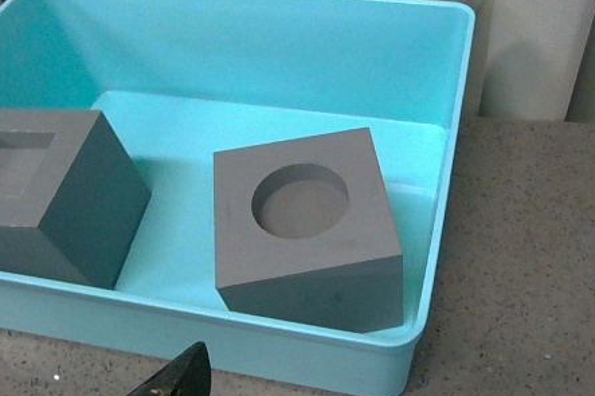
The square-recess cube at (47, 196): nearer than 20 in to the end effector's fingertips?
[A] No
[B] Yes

B

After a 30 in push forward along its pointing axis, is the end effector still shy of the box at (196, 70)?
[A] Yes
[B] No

B

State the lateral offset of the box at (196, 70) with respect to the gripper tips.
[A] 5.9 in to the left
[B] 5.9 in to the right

A

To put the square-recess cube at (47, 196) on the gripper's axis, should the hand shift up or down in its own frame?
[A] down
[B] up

A

